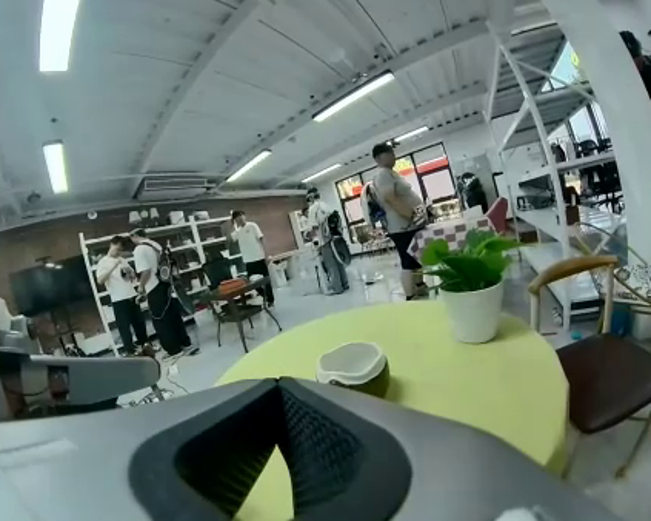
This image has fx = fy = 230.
What's the camera depth reading for the potted plant seen at <473, 281>? (Unit: feet) Roughly is fine. Use a full sentence.
Judging by eye, the potted plant seen at <473, 281> is 1 foot from the camera.
Give me the direct distance from point <102, 250> to the potted plant seen at <473, 281>. (Unit: feet) Roughly is fine. Use a full sentence.
Point <102, 250> and the potted plant seen at <473, 281> are 14 feet apart.
Quick one: point <416, 296> nearer the lens than the white cup seen at <354, 366>? Reply YES or NO.
NO
Looking at this photo, is point <102, 250> or point <350, 330> farther from where the picture was taken? Use a full sentence.
Between point <102, 250> and point <350, 330>, the object deeper in the scene is point <102, 250>.
Which lies at the greater depth: point <413, 67> or point <247, 125>? Use a full sentence.
Of point <413, 67> and point <247, 125>, the one farther from the camera is point <247, 125>.
Tell me the distance from the viewpoint to point <122, 176>. (Unit: feet) Roughly is fine. Use a full sentence.
Relative to the camera, point <122, 176> sits at a depth of 8 feet.
In the actual world, the white cup seen at <354, 366> is how far from point <247, 125>? (Unit: feet) Roughly is fine. Use a full sentence.
A straight line from the white cup seen at <354, 366> to point <247, 125> would be 12 feet long.
How far away from the viewer does point <102, 326> sit? (Unit: feet) Roughly is fine. Use a full sentence.
From where the picture was taken, point <102, 326> is about 8 feet away.
